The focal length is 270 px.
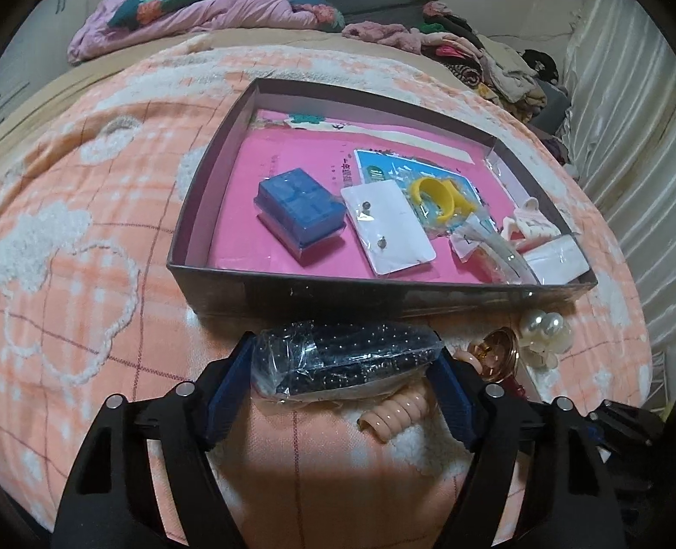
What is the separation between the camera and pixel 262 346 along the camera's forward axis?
9.9 centimetres

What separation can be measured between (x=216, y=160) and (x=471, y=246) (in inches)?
6.40

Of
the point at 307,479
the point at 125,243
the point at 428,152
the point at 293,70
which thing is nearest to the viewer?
the point at 307,479

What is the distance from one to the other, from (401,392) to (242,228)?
118 mm

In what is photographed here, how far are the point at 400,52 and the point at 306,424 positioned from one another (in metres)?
1.373

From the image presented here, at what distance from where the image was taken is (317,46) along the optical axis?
0.585 metres

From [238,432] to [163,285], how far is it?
79 mm

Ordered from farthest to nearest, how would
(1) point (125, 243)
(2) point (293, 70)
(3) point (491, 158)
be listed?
(2) point (293, 70)
(3) point (491, 158)
(1) point (125, 243)

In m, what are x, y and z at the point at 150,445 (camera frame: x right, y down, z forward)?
(-0.081, 0.075, 0.076)

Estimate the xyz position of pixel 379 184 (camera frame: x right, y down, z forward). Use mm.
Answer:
(27, -59, 167)

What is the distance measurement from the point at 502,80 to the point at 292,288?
1.831 metres

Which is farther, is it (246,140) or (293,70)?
(293,70)

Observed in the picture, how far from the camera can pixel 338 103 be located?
234mm

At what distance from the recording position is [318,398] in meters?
0.094

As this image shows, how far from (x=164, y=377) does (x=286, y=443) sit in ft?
0.198

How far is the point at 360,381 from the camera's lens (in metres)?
0.093

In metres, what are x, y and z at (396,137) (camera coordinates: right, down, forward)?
(0.061, -0.143, 0.248)

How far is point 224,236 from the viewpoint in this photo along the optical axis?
0.135 metres

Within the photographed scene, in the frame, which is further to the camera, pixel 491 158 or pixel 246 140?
pixel 491 158

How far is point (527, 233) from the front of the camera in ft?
0.554

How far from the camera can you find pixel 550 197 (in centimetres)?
30.8

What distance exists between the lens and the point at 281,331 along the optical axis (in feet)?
0.338

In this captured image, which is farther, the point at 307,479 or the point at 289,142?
the point at 289,142
